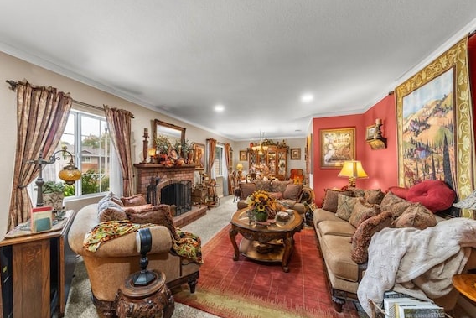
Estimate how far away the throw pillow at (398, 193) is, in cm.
243.0
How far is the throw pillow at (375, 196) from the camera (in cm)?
275.0
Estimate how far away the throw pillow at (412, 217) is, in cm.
167.9
